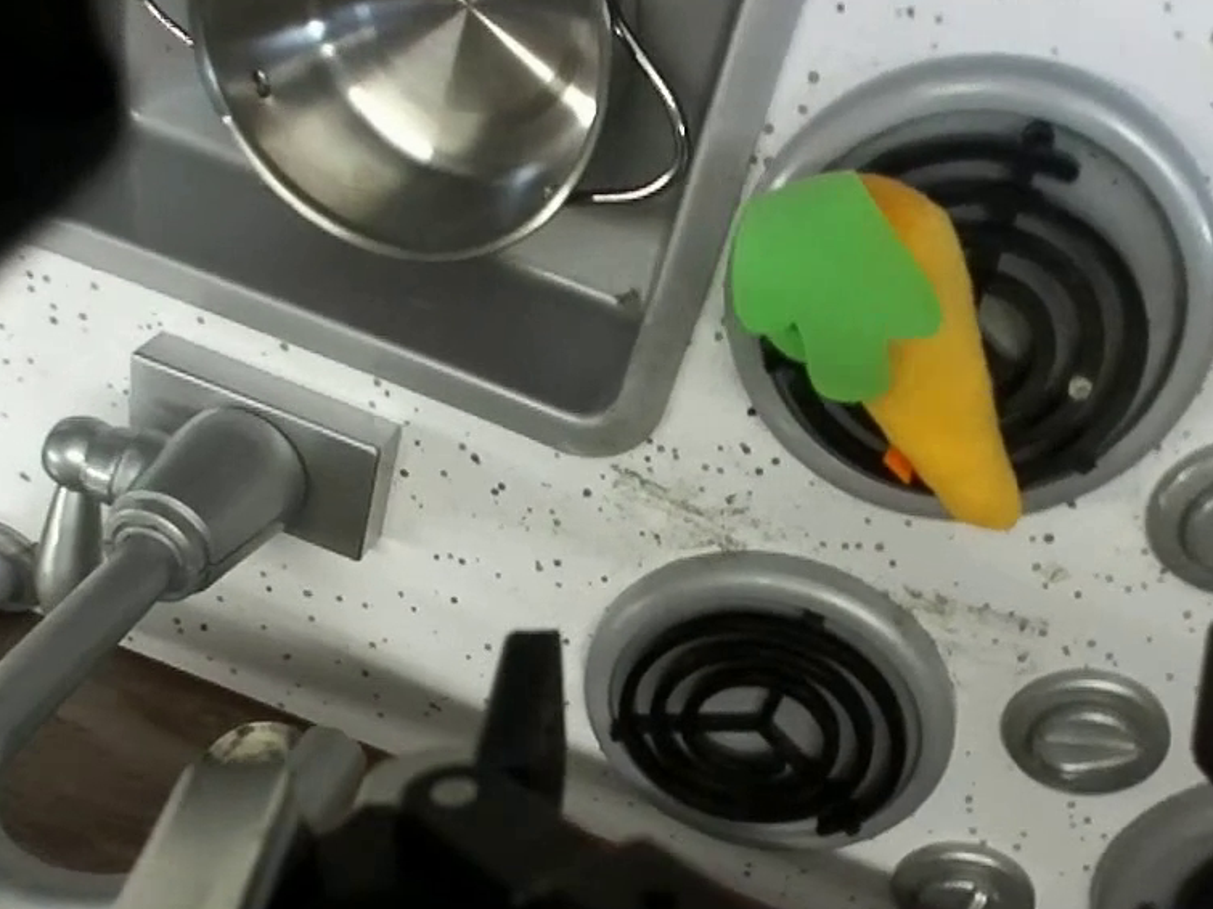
From where the picture was taken, the burner at (757, 713) is about 42.2 cm away.
Width-wise, the burner at (757, 713) comes in at 10.2 cm.
